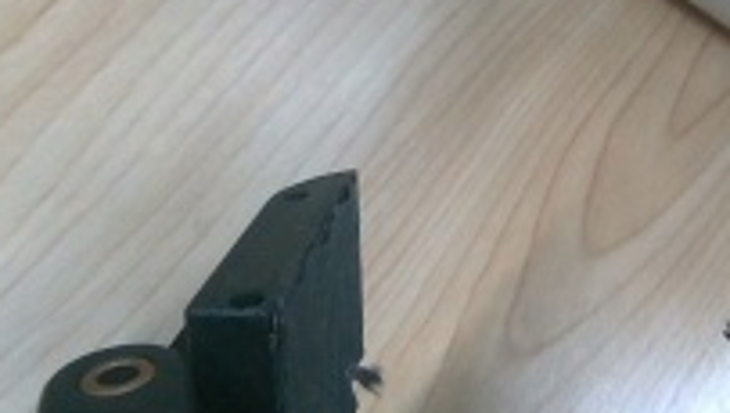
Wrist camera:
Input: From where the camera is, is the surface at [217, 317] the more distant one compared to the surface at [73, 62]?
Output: no
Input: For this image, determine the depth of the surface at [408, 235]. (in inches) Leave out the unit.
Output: 6.1
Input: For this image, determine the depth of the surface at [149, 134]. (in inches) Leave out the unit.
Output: 6.3
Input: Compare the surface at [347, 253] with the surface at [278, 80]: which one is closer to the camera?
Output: surface at [347, 253]
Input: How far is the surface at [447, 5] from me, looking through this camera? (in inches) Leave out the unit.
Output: 7.2
